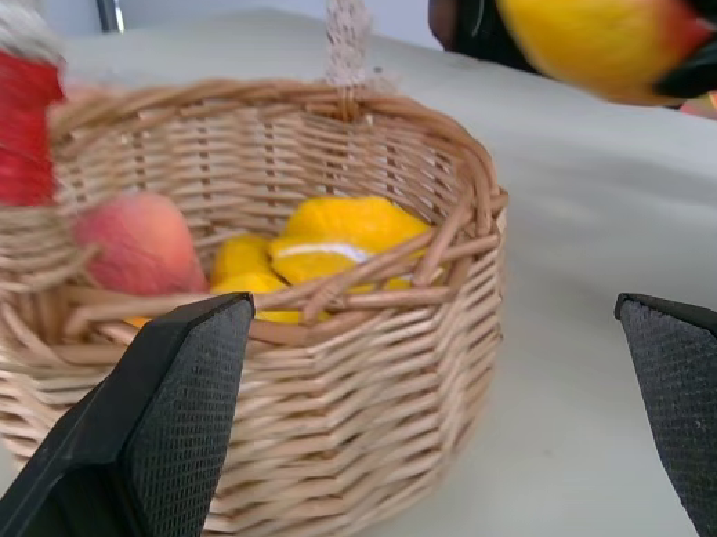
For the surface at (x=80, y=290) and the surface at (x=361, y=3), whose distance to the camera is larger?
A. the surface at (x=361, y=3)
B. the surface at (x=80, y=290)
Answer: A. the surface at (x=361, y=3)
The surface at (x=149, y=518) and the surface at (x=170, y=106): which one is nearer to the camera?
A. the surface at (x=149, y=518)
B. the surface at (x=170, y=106)
Answer: A. the surface at (x=149, y=518)
What's the depth of the surface at (x=446, y=377) in this frame?
A. 10.4 centimeters
B. 3.7 centimeters
C. 17.3 centimeters
D. 6.2 centimeters
Answer: C. 17.3 centimeters
What's the as-the-crow-flies distance from the surface at (x=335, y=177) to the surface at (x=149, y=518)?
A. 24.3 centimeters
B. 14.4 centimeters
Answer: A. 24.3 centimeters
